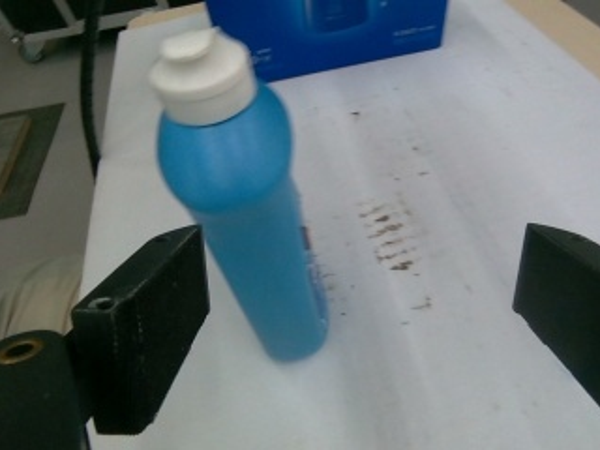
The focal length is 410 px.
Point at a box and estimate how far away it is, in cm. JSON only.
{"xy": [306, 36], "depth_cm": 42.3}
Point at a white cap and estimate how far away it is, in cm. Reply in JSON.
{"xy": [201, 74], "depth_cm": 12.1}
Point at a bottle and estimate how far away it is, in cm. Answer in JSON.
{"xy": [224, 122], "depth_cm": 13.2}
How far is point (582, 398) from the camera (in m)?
0.231
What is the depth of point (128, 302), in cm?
6.8
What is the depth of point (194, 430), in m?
0.239
